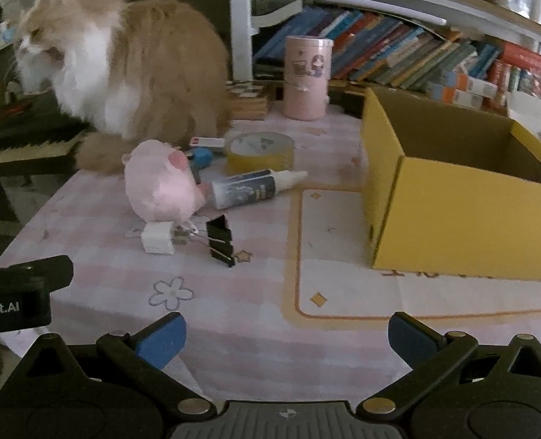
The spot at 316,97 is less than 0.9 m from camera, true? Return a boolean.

True

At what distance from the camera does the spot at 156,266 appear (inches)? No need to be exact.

Somewhere near 11 in.

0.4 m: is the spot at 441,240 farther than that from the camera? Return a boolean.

False

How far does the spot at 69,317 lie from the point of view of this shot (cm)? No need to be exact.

That's 25 cm.

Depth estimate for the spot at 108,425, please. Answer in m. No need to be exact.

Approximately 0.04 m.

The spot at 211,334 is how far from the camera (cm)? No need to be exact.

Its depth is about 24 cm.

